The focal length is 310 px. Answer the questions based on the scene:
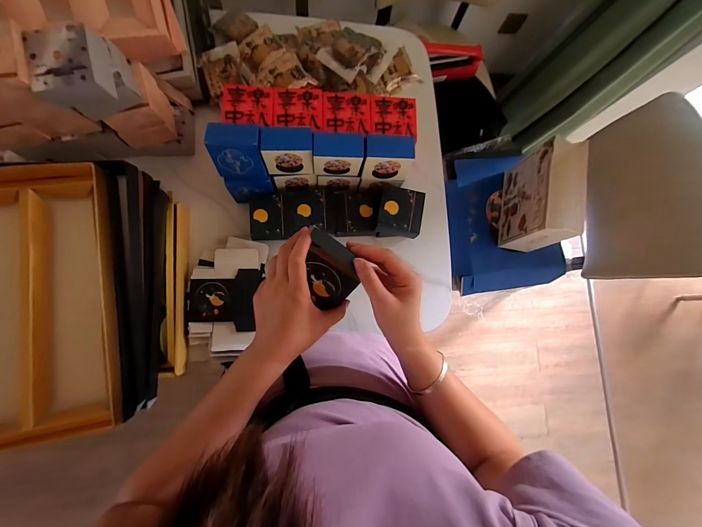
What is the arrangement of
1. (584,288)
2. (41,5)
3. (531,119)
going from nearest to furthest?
(41,5), (531,119), (584,288)

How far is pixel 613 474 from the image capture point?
4.316ft

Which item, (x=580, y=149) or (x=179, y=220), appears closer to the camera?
(x=179, y=220)

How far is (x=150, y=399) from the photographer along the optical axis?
547mm

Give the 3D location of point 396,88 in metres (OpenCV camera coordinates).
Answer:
(0.104, -0.404, 0.721)

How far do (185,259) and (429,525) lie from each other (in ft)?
1.945

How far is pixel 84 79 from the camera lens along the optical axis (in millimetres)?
430

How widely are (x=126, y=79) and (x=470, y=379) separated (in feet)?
4.923

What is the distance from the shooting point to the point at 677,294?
1462 millimetres

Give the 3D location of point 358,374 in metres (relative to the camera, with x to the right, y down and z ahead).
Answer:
(0.010, 0.154, 0.436)

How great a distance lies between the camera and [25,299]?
441 millimetres

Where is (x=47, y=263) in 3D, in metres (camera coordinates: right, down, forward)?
(-0.466, 0.000, 0.480)

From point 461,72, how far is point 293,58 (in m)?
0.668

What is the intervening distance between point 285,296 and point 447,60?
3.499 ft

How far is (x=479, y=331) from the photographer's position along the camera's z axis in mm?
1415

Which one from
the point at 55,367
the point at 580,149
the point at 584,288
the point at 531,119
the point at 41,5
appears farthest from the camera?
the point at 584,288

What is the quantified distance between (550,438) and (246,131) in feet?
5.423

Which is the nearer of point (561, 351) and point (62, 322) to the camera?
point (62, 322)

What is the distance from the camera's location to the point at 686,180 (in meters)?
0.752

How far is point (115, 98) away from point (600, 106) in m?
1.426

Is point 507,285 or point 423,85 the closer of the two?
point 423,85

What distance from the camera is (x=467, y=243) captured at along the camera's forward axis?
3.219 feet

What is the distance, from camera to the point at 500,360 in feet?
4.599
